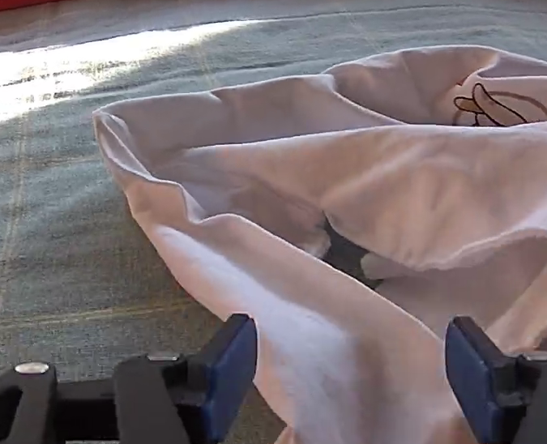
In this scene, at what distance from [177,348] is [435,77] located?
25.9 cm

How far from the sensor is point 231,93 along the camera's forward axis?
15.35 inches

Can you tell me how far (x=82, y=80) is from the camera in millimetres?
499

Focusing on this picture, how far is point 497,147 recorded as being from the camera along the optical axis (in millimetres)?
243

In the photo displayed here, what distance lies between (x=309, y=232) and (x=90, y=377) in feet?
0.417

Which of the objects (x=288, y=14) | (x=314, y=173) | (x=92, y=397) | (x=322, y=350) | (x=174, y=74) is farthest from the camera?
(x=288, y=14)

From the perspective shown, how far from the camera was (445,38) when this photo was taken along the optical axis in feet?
1.817

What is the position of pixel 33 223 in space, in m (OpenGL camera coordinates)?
(-0.148, -0.002, -0.351)

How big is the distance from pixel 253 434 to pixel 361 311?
7.7cm

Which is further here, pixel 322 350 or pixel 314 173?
pixel 314 173

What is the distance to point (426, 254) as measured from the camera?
0.245 metres

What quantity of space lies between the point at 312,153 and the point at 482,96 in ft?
0.503

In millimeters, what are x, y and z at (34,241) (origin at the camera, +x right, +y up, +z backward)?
(-141, -13, -338)

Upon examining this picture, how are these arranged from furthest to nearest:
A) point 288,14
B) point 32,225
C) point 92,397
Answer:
point 288,14 → point 32,225 → point 92,397

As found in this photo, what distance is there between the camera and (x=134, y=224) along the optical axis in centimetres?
34.6

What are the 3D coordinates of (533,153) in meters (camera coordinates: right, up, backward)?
(0.107, 0.028, -0.232)

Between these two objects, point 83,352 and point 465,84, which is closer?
point 83,352

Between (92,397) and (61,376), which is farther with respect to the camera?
(61,376)

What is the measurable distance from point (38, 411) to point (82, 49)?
1.703ft

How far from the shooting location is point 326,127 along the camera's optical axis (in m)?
0.377

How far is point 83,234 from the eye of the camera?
0.342 meters

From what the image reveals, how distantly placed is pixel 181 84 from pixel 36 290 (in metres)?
0.239

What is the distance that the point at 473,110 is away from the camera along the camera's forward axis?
1.250 feet
